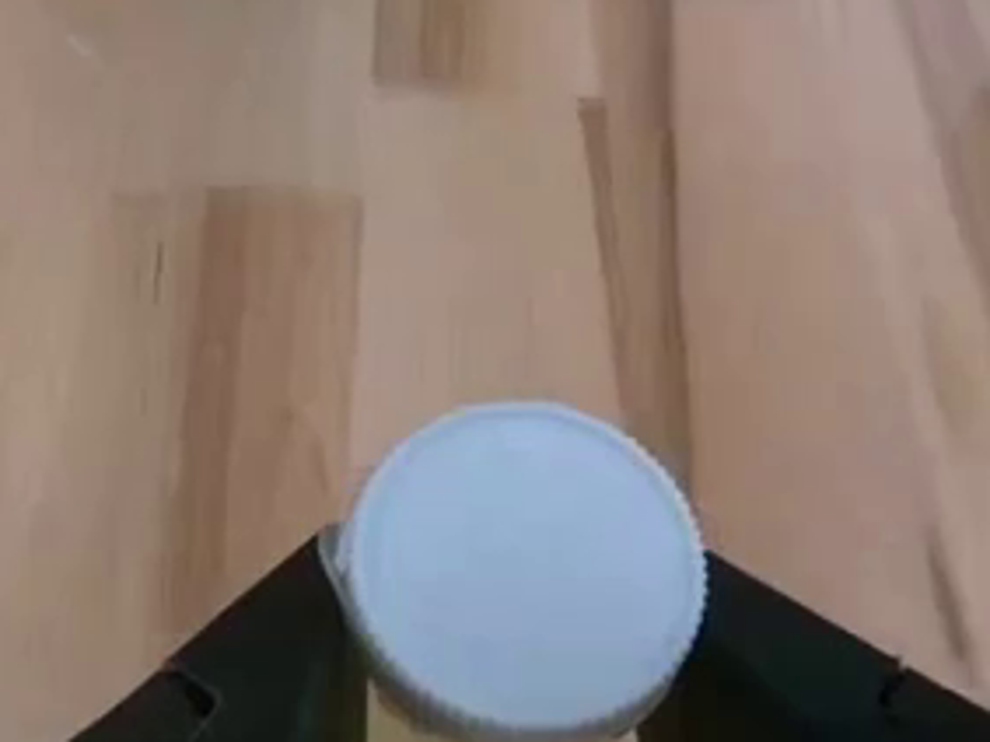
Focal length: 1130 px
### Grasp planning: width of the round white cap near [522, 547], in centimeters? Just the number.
2.7

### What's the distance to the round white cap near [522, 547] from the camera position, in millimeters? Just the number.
84

